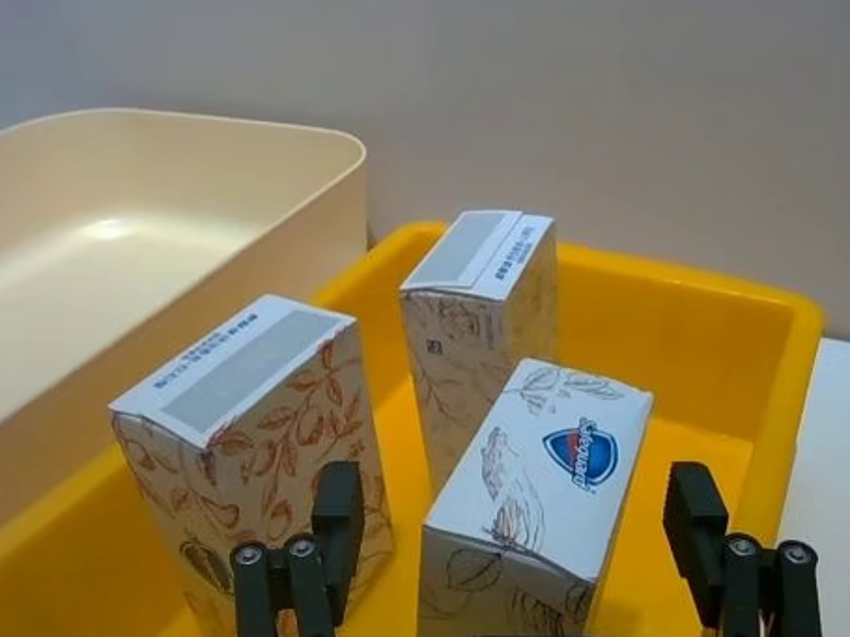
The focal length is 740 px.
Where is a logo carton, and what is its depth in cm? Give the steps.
Pixel: (535, 477)
Edges: (440, 489), (613, 539)
Apparent size = √((613 − 440)² + (539 − 489)²) = 180 px
Real size ≈ 3.5 cm
Distance from the camera = focal length × real size / apparent size = 740 × 3.5 / 180 = 14.4 cm
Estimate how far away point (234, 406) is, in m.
0.176
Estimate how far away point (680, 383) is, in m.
0.308
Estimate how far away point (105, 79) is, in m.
0.491
